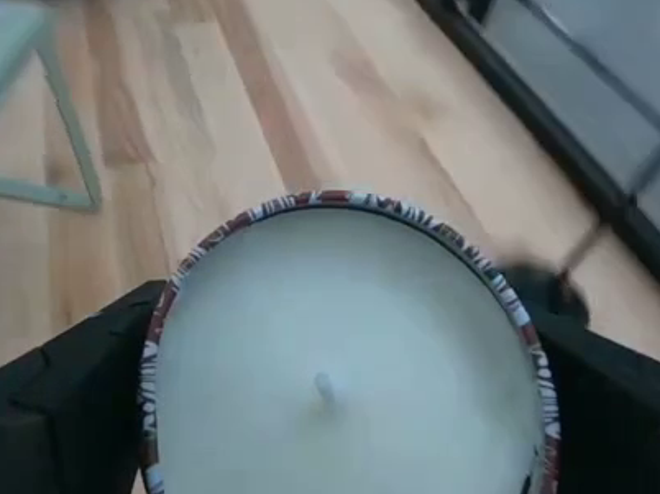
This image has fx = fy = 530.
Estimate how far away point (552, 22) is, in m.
2.22
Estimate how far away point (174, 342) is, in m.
0.09
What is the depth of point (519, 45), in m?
2.06
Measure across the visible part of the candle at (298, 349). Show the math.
Real span ~ 6.0 cm
Edges: (143, 349), (540, 349)
Span in the image = 540 - 143 = 397 px
